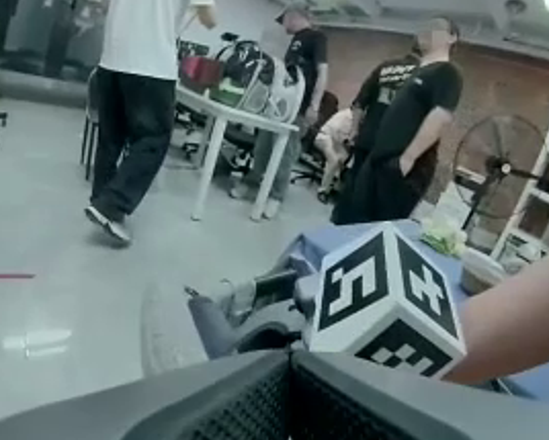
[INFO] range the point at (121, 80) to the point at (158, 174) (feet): 4
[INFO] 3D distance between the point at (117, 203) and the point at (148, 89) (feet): 2
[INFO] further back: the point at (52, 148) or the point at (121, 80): point at (52, 148)
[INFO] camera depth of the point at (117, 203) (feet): 5
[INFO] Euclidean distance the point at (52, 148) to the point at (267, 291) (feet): 9
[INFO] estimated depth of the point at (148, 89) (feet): 4
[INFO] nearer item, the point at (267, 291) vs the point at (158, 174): point at (267, 291)
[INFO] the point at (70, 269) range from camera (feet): 4
